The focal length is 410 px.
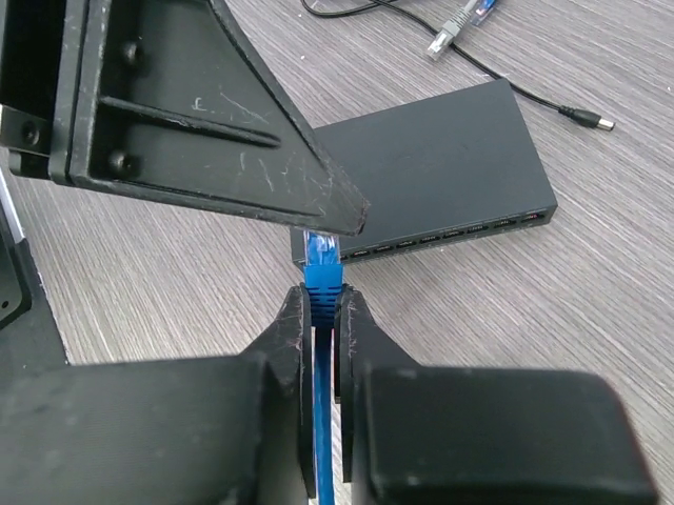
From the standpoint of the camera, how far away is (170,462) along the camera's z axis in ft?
0.10

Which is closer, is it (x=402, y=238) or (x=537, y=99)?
(x=402, y=238)

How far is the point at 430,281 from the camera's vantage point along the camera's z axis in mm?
255

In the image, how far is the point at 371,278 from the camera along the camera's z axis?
0.867 ft

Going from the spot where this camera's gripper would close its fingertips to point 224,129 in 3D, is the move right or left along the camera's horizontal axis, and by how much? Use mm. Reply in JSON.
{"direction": "left", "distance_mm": 30}

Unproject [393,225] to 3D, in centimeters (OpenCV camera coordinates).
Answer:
(3.3, -1.6, 24.8)

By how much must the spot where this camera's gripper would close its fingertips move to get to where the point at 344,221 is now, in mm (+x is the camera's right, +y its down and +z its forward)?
(5, -28, -20)

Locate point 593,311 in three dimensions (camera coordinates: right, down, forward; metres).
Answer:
(0.141, 0.033, 0.226)

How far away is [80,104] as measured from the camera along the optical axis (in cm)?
10.2

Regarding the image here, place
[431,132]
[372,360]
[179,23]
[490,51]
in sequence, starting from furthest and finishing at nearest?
[490,51], [431,132], [179,23], [372,360]

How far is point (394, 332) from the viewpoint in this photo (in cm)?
24.7

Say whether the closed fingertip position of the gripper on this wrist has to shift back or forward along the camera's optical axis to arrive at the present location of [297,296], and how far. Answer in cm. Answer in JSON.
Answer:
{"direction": "back", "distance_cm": 1.8}

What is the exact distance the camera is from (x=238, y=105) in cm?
11.9

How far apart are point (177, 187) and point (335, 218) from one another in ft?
0.16

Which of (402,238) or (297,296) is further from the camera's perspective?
(402,238)

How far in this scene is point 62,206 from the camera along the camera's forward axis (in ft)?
1.17

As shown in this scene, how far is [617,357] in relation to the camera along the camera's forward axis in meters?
0.21

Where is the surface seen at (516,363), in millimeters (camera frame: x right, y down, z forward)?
(98, 61, 225)

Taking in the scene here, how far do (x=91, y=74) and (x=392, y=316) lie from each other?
0.20 m

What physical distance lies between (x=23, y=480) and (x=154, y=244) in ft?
1.02

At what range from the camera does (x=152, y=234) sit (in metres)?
0.32

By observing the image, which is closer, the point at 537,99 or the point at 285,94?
the point at 285,94

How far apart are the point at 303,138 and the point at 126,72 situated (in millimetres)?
51

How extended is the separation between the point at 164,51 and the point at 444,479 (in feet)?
0.41

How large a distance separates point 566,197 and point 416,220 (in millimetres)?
97

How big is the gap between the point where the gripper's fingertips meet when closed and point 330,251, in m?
0.02

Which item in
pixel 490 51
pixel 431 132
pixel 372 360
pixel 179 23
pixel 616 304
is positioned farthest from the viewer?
pixel 490 51
